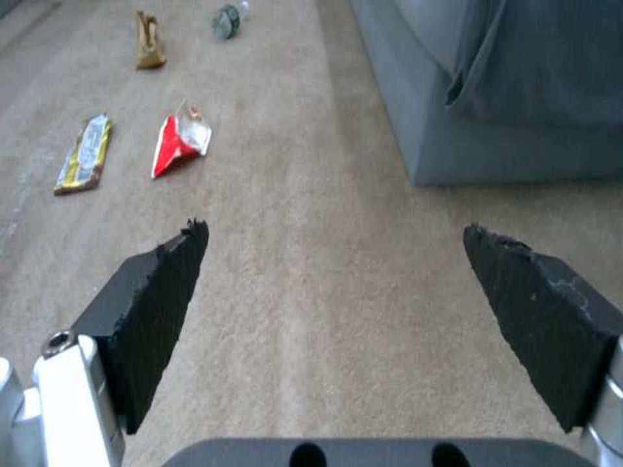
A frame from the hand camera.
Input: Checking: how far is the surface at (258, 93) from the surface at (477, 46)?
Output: 54.0 cm
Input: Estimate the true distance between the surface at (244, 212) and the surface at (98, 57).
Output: 74.0 cm
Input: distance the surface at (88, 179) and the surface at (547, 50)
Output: 75.2 cm
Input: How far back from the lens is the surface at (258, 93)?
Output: 79.1 cm
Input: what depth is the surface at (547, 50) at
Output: 38.2 cm
